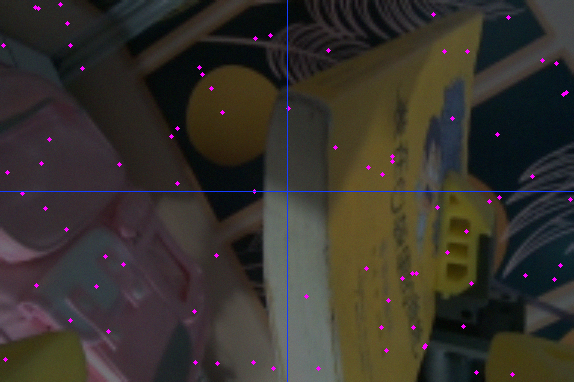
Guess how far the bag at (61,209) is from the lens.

349 millimetres

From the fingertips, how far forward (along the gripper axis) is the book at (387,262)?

46 millimetres

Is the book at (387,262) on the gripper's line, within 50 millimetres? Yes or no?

yes

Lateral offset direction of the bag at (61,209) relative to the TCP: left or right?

left

